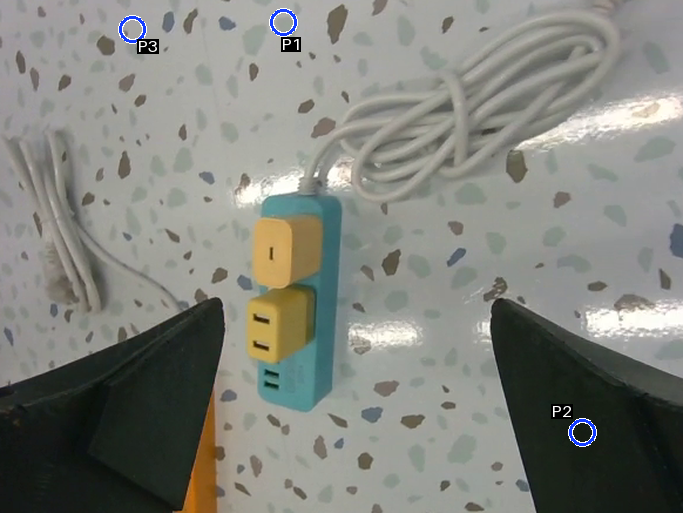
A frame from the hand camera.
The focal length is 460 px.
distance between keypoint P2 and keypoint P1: 331 millimetres
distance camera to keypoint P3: 388 millimetres
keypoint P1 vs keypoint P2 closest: keypoint P2
